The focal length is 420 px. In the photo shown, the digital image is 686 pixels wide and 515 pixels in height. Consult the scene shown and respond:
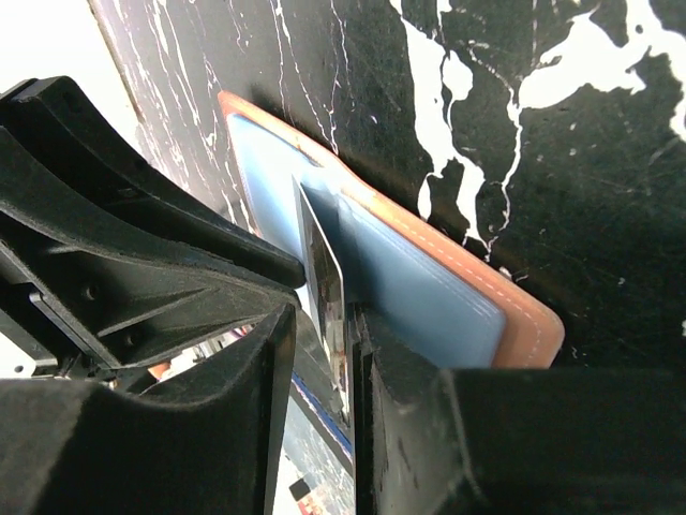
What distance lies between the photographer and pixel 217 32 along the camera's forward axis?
0.563 ft

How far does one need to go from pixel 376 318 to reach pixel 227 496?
6.6 centimetres

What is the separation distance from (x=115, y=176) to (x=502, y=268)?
0.465ft

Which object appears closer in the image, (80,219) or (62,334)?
(80,219)

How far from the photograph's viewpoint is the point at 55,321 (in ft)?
0.500

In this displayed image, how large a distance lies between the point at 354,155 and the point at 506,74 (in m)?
0.058

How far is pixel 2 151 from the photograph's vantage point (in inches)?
4.81

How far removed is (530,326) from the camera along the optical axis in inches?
3.41

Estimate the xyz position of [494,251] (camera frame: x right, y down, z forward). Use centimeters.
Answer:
(3.3, -0.2, 9.3)

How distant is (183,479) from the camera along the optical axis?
51 millimetres

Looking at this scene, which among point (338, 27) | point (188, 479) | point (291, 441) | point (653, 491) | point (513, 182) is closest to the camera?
point (653, 491)

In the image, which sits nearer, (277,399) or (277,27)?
(277,399)

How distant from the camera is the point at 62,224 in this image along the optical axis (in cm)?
13.0

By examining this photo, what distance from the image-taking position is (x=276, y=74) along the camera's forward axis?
0.469 feet

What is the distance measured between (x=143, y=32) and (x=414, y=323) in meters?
0.277

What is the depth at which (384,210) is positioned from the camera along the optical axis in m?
0.114

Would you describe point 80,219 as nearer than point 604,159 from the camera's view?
No

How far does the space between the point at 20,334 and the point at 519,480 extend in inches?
6.98

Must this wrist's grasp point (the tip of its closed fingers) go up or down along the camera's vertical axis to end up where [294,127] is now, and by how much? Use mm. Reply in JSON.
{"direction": "up", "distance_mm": 64}

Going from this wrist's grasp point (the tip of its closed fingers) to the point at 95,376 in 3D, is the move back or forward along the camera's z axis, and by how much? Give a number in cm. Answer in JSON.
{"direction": "forward", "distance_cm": 2.4}

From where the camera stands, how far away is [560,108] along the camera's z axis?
0.067 m

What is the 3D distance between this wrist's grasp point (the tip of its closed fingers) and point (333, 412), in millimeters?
172

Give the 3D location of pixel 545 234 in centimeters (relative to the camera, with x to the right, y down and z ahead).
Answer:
(3.8, -0.5, 7.9)

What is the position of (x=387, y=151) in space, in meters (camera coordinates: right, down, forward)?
(0.011, -0.028, 0.109)

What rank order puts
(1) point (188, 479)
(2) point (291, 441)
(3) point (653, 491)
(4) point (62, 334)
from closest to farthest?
(3) point (653, 491), (1) point (188, 479), (4) point (62, 334), (2) point (291, 441)

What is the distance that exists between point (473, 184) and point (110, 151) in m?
0.138

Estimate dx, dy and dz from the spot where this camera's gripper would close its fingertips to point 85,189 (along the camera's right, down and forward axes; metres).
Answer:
(-0.092, -0.045, 0.012)
